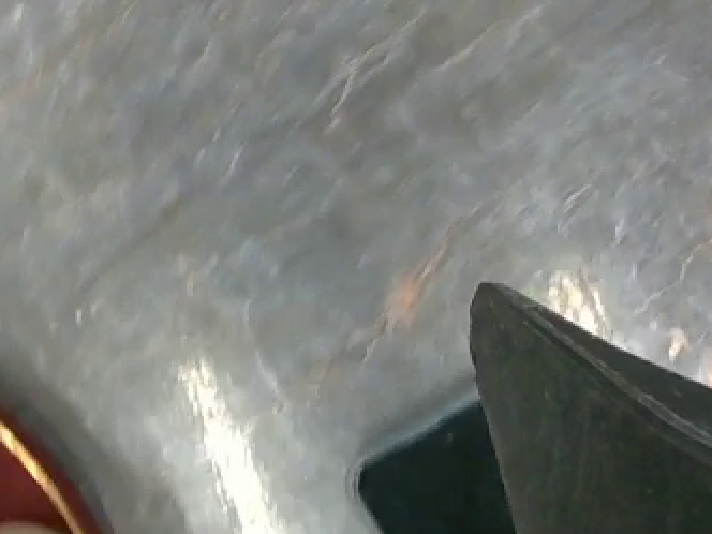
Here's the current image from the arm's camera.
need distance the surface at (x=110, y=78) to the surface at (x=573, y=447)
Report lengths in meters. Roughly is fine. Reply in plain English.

Taking depth into account, the surface at (x=110, y=78) and the surface at (x=573, y=447) are 0.28 meters apart.

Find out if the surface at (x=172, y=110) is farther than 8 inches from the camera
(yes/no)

yes

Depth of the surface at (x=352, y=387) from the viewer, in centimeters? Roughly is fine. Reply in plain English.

Measured from the camera, the surface at (x=352, y=387) is 33 centimeters away.

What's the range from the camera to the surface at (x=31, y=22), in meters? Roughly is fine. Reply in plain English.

The distance between the lens and the surface at (x=31, y=22) is 0.34 meters.

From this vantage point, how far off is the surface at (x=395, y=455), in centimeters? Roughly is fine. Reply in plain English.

The camera sees the surface at (x=395, y=455) at a depth of 33 centimeters.

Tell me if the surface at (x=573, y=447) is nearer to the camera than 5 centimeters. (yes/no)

no

